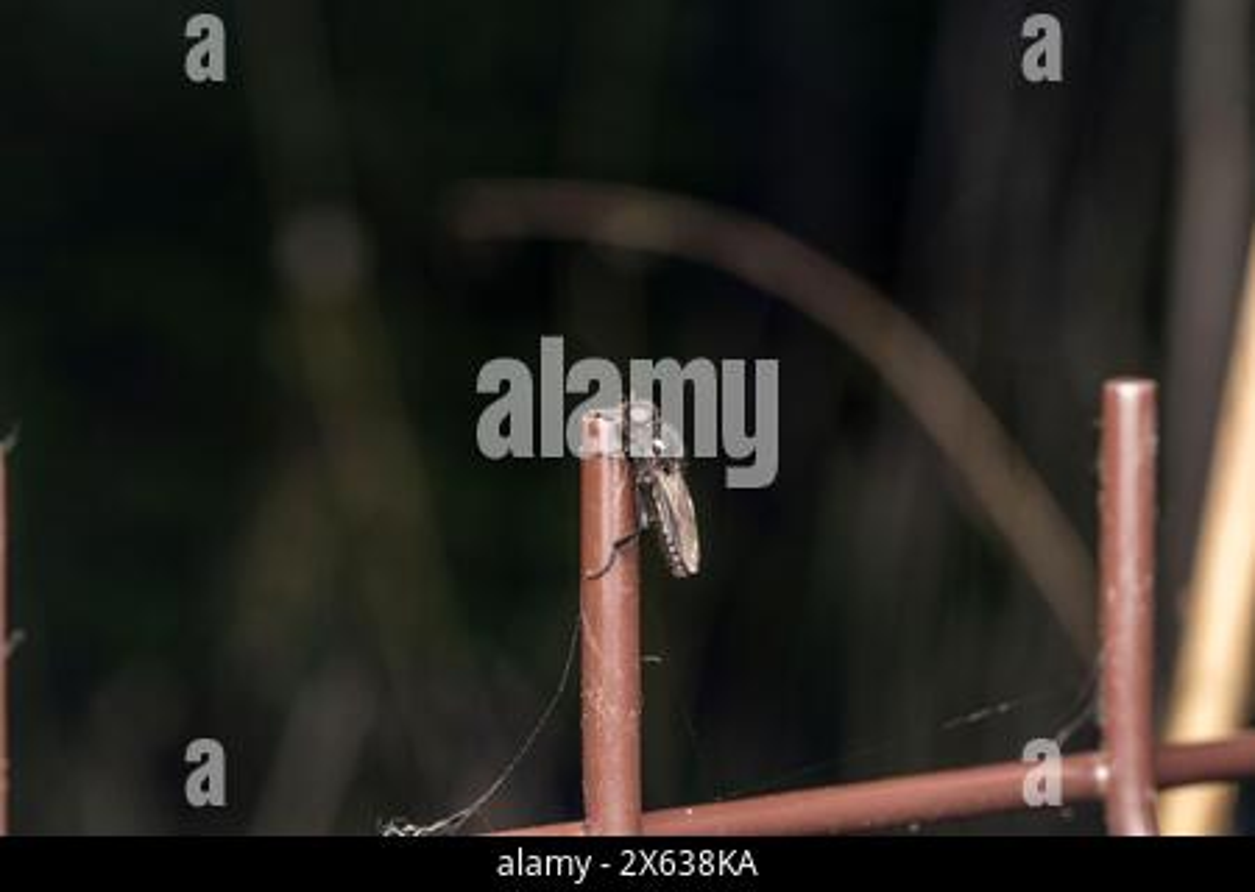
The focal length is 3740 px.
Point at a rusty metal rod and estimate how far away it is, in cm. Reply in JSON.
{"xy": [1128, 603], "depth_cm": 18.9}
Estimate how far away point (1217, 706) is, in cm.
27.9
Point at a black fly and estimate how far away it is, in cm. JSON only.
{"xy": [659, 489], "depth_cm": 20.9}
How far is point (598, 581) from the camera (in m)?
0.172
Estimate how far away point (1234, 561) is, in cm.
27.4
